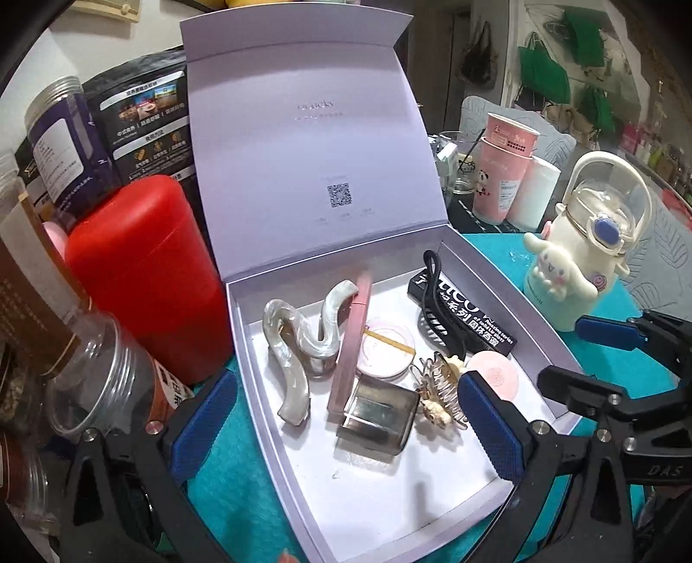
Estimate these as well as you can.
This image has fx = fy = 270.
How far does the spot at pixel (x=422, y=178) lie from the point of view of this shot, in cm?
23.4 cm
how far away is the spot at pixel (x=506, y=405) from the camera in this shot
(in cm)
7.5 cm
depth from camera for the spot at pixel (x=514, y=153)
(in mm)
277 mm
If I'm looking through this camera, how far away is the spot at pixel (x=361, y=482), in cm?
14.5 cm
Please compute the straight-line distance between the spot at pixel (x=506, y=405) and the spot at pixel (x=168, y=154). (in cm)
28.7 cm
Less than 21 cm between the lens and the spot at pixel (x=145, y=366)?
yes
